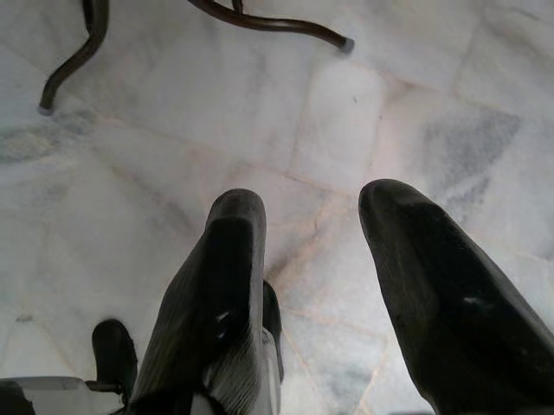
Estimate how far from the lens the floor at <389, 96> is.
About 68.1 centimetres
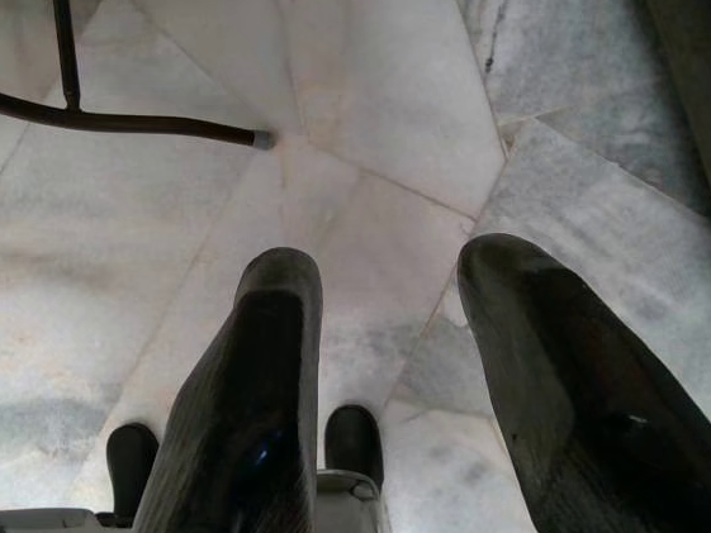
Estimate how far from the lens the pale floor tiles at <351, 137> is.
About 69.5 centimetres
